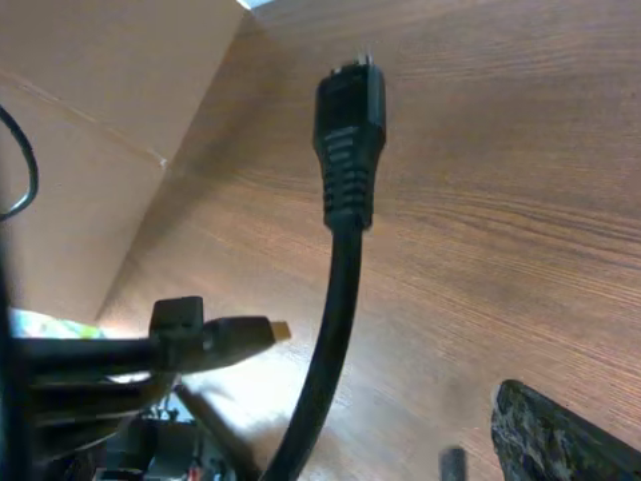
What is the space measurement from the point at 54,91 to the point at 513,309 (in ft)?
2.907

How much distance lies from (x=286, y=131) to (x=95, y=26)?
48.5 cm

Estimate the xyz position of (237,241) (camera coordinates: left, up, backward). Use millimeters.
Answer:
(131, -1, -676)

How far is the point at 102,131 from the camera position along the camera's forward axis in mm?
882

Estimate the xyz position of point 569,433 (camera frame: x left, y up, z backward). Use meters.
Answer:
(-0.040, -0.031, -0.071)

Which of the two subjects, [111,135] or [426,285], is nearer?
[426,285]

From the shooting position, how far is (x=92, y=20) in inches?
32.82

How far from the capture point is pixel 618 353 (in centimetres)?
30.0

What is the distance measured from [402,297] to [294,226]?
0.696 feet

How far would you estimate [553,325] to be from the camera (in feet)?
1.095

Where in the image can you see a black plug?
(349,92)

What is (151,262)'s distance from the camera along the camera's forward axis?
860 mm

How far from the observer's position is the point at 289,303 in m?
0.540

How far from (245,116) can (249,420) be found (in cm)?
54.9

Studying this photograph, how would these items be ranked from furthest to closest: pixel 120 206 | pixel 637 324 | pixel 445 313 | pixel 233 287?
pixel 120 206, pixel 233 287, pixel 445 313, pixel 637 324

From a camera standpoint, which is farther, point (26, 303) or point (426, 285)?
point (26, 303)

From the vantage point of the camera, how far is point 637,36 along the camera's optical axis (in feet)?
1.237

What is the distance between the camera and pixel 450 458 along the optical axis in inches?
13.64
